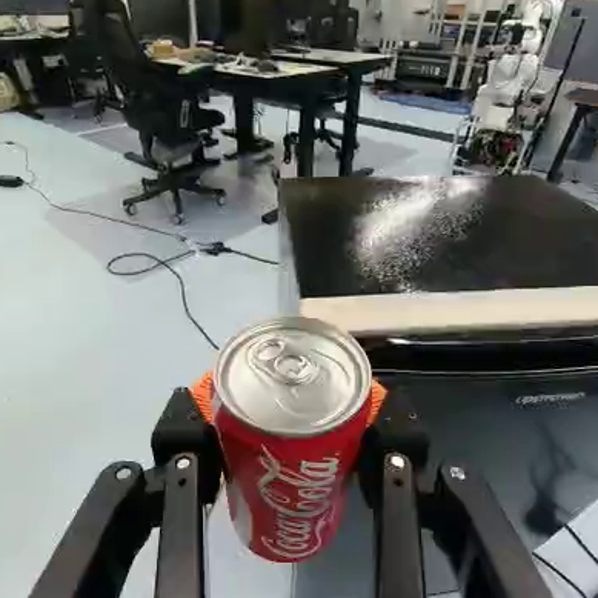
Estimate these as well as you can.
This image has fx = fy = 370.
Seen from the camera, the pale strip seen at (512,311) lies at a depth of 36.1 centimeters.
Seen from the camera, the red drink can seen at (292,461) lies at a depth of 12.6 centimeters.
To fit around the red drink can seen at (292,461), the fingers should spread 5.0 centimeters.
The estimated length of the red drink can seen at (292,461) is 11.2 centimeters.
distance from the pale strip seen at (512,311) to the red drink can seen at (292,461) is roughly 32.7 centimeters
